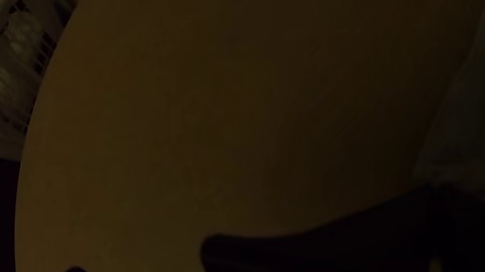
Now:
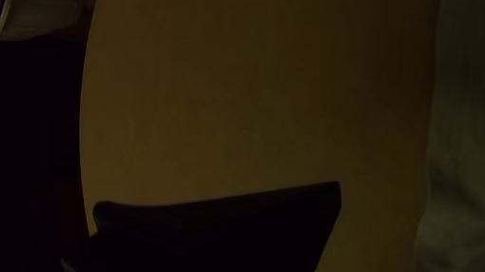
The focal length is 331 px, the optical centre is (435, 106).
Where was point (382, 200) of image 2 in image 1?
out of view
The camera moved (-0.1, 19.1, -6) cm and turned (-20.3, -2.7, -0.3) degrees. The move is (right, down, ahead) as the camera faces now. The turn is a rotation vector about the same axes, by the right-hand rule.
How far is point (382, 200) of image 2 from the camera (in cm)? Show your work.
Same point in image 1: out of view, so can't triangulate
Depth: about 17.7 cm
